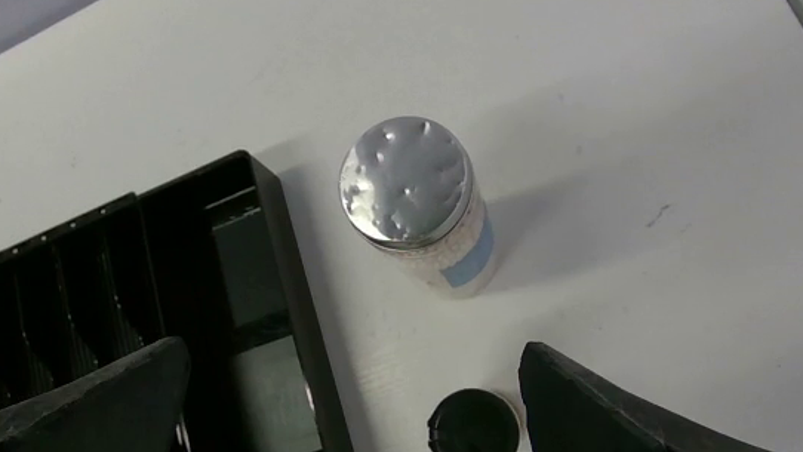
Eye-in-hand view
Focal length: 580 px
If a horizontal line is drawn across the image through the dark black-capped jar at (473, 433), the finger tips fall above it.
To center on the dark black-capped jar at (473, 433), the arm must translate right.
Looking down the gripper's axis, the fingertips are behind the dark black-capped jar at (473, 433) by 3.7cm.
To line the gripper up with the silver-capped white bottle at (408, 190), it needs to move 2.0cm to the right.
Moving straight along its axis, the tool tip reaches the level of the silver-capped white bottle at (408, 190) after 10.7cm.
